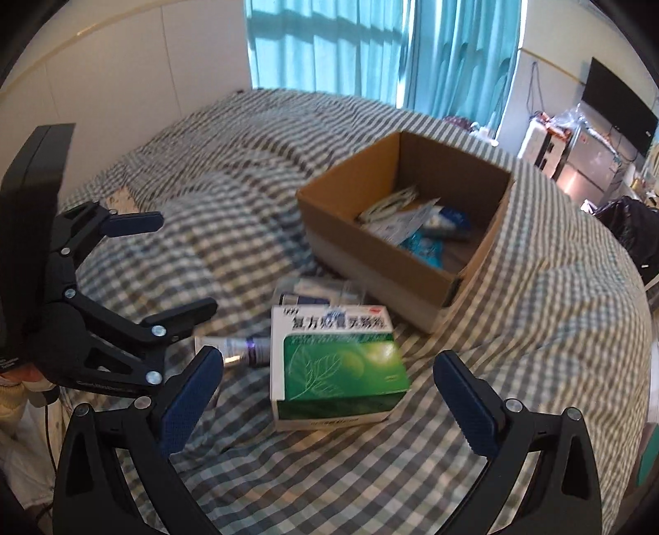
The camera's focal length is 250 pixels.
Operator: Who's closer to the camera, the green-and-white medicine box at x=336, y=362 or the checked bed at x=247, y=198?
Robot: the green-and-white medicine box
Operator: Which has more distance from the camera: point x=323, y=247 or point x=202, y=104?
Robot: point x=202, y=104
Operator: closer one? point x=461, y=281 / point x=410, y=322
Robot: point x=461, y=281
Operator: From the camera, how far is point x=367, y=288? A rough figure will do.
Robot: about 27 centimeters
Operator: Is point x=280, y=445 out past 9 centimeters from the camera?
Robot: yes
